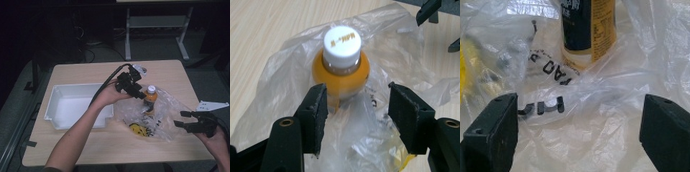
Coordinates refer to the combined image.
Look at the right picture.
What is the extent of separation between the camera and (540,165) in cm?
18.0

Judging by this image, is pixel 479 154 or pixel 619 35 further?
pixel 619 35

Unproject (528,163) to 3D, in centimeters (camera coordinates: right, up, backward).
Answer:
(-3.7, -6.2, -18.0)

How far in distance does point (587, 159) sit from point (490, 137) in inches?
5.22

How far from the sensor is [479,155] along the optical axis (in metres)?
0.063

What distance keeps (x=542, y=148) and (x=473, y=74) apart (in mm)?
95

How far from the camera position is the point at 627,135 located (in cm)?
19.2

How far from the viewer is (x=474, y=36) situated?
208mm

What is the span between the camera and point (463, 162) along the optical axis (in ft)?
0.193

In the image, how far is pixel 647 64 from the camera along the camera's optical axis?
0.223 m

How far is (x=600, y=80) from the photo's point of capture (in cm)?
21.6

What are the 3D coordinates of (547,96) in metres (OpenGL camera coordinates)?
(-0.025, -0.009, -0.205)

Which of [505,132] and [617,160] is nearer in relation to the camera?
[505,132]

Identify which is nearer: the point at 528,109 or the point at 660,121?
the point at 660,121

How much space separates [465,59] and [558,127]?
0.109 meters

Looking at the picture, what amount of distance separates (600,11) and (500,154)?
16.0 centimetres

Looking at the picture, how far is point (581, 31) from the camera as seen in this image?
0.210 metres
